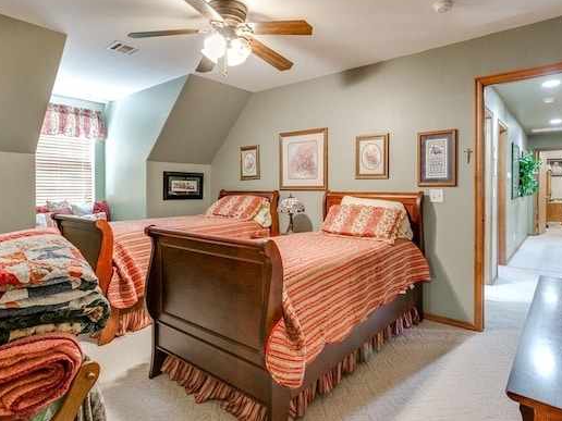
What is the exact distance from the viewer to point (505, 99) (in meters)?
4.60

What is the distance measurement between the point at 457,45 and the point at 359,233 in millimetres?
1841

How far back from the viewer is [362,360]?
2407mm

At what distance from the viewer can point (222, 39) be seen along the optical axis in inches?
85.4

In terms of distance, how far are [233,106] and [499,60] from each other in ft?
9.92

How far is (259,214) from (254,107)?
1473 mm

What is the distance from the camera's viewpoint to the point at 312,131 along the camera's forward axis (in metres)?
3.88

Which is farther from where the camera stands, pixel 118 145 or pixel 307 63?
pixel 118 145

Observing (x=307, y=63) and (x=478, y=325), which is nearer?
(x=478, y=325)

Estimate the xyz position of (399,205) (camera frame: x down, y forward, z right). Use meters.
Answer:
(-0.05, 3.12, 1.09)

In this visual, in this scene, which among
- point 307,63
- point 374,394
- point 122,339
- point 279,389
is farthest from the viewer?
point 307,63

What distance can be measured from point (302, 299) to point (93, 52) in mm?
3032

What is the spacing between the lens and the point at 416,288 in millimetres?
3060

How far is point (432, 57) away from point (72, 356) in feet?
11.2

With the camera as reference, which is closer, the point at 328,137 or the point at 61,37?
the point at 61,37

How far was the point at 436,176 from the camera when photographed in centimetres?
306

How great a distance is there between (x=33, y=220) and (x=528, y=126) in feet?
27.0

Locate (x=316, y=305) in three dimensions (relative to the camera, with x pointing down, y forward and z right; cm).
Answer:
(50, 182, 19)

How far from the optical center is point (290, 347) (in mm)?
1607

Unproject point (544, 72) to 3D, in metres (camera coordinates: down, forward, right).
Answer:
(-1.05, 2.52, 2.00)

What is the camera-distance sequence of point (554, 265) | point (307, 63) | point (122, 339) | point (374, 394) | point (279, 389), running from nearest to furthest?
point (279, 389) → point (374, 394) → point (122, 339) → point (307, 63) → point (554, 265)

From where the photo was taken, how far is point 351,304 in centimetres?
207

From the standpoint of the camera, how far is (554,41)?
2458 mm
